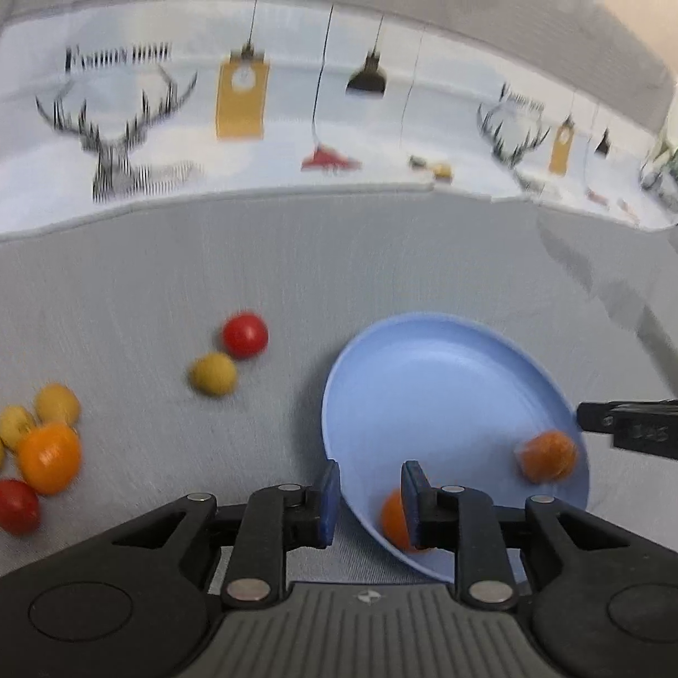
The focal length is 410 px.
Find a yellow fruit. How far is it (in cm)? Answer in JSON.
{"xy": [213, 374], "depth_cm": 24.0}
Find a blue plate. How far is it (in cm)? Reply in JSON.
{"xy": [439, 388], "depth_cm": 30.1}
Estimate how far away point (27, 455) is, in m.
0.15
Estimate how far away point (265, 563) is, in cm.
6.9
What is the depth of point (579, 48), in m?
0.54
